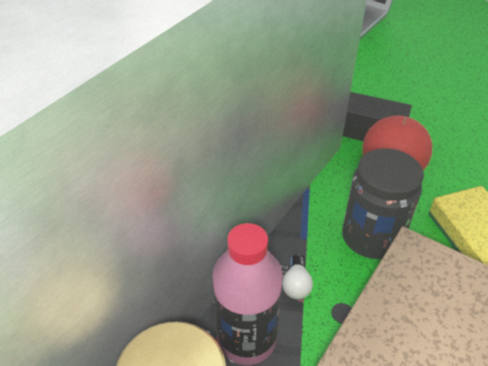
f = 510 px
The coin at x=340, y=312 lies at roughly 510 millimeters from the camera.
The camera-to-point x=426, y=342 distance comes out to 408 millimeters.
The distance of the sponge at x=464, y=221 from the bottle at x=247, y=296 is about 291 millimeters.
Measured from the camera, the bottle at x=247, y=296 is 396 millimeters away.
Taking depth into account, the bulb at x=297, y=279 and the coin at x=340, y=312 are 55 millimeters apart.
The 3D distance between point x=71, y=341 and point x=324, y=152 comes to 391 millimeters.
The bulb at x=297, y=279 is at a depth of 503 millimeters.
